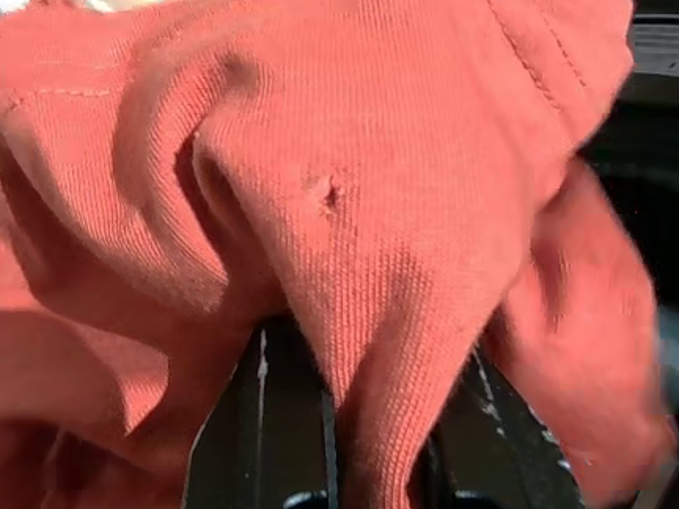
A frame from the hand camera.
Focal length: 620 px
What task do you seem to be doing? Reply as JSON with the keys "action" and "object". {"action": "handling or picking up", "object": "fabric item"}
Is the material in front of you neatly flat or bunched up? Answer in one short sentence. It is bunched up, with loose folds and creases.
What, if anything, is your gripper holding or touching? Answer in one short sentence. My gripper is holding a coral-coloured piece of ribbed fabric, possibly a garment.
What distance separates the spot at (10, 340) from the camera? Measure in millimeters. 112 millimetres.
